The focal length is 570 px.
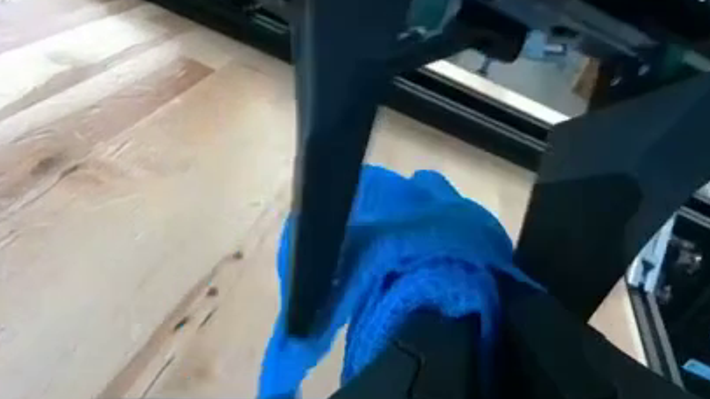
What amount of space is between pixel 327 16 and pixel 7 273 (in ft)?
0.627

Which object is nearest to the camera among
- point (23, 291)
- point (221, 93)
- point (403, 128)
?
point (23, 291)

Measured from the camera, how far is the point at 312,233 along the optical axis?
0.105m

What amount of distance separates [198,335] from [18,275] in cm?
7.0

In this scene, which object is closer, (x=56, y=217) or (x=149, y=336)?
(x=149, y=336)

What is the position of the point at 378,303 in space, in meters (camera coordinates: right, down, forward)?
(0.004, 0.017, 0.092)

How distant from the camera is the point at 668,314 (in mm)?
485

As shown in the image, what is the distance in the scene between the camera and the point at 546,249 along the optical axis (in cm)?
11.6

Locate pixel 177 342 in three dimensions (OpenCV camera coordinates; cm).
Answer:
(-6.7, 5.5, 22.6)

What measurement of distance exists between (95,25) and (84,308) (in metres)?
0.259

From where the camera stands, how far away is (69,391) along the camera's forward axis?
0.651 ft

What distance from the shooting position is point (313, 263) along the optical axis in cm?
10.6

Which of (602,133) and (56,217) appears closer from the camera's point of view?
(602,133)

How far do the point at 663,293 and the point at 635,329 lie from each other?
0.190 m

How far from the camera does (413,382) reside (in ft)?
0.205

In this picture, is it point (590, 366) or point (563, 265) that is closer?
point (590, 366)

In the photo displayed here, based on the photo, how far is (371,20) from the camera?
98mm

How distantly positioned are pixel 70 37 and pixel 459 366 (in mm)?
396

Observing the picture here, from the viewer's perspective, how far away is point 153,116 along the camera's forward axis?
34.6cm

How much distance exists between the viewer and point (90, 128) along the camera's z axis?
317 mm

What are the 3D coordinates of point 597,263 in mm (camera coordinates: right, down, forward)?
(50, 13, 113)

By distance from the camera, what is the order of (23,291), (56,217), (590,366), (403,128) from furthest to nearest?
(403,128) → (56,217) → (23,291) → (590,366)

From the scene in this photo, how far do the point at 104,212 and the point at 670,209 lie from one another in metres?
0.239
